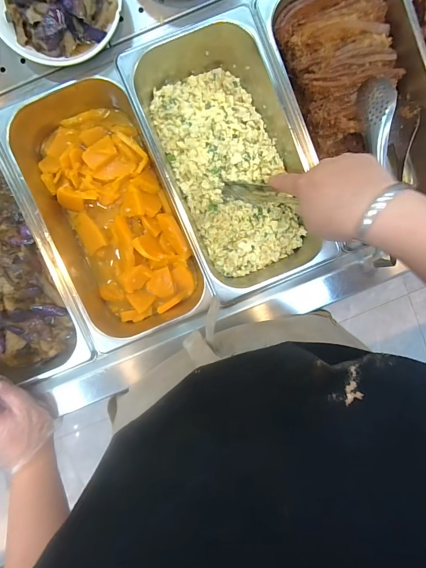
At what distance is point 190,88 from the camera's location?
432 millimetres

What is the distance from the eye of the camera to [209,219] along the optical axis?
0.46 meters

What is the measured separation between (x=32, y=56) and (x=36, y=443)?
17.69 inches

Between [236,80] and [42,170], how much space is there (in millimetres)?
294

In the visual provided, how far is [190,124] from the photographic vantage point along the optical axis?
41.9cm

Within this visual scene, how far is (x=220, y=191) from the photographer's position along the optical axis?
0.44m

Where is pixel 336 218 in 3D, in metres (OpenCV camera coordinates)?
(0.111, -0.059, 0.285)

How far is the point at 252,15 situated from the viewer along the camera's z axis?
371 mm

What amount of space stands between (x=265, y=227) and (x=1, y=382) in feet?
1.28

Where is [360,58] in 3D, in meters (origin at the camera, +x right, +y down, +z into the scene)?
(0.181, -0.277, 0.387)

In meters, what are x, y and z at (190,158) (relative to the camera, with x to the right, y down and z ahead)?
(-0.030, -0.172, 0.430)

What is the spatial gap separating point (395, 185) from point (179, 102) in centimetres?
30.6

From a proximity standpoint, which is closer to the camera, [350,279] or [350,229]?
[350,229]

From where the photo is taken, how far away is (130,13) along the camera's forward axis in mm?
371

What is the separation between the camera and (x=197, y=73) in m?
0.44

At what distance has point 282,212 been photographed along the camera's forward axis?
0.44 m

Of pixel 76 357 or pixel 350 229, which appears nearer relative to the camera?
pixel 350 229

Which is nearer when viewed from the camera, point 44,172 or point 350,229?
point 350,229

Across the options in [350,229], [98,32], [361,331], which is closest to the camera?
[350,229]

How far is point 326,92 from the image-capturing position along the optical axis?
15.50 inches

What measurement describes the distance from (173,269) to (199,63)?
0.28 metres

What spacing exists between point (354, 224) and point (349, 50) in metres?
0.26

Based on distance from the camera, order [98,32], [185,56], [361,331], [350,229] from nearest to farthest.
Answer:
1. [350,229]
2. [98,32]
3. [185,56]
4. [361,331]
